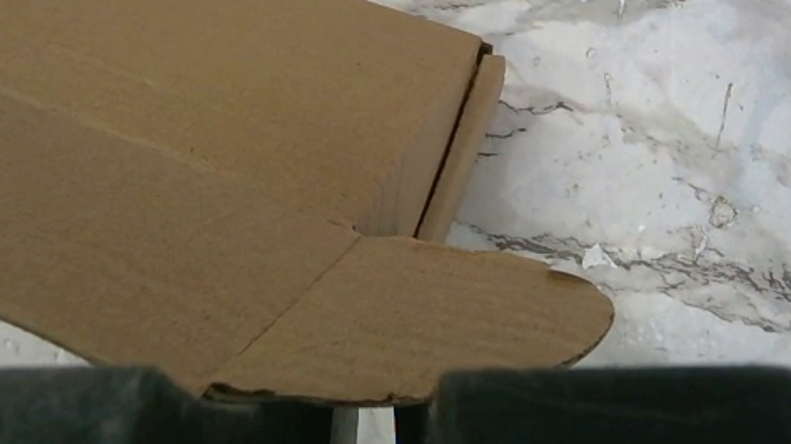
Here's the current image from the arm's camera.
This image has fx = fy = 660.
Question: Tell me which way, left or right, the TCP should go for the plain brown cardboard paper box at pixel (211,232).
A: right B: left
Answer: B

